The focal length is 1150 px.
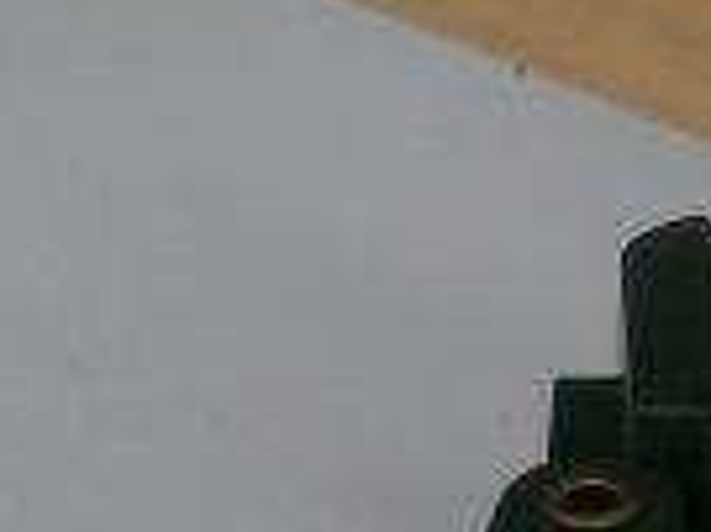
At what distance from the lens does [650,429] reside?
0.07 meters

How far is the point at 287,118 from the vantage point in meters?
0.32

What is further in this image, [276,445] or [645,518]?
[276,445]

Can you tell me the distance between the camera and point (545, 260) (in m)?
0.28

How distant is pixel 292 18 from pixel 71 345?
12.0 centimetres

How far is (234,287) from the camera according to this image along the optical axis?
0.29 metres

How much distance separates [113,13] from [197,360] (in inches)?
5.10

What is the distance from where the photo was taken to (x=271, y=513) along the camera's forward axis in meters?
0.25

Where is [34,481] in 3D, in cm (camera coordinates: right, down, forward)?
(-6.6, 4.6, 26.4)

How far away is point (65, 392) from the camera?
0.28 meters

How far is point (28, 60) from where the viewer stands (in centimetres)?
34.8

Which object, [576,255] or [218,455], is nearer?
[218,455]

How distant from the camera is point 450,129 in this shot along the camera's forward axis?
31.5 centimetres

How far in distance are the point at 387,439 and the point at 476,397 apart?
0.02 m

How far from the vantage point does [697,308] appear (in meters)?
0.09

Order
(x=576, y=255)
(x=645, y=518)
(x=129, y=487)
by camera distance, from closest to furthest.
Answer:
1. (x=645, y=518)
2. (x=129, y=487)
3. (x=576, y=255)

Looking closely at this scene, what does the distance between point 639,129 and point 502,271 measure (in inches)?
2.40

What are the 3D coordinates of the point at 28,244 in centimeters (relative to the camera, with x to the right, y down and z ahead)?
(-7.8, -0.5, 30.6)

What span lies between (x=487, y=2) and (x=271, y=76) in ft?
0.27

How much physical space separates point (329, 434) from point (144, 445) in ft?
0.13

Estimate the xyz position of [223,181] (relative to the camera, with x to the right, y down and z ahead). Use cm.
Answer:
(-3.2, -2.2, 31.1)

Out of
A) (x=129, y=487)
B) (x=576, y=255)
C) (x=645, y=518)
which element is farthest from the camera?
(x=576, y=255)

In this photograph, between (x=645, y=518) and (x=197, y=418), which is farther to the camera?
(x=197, y=418)
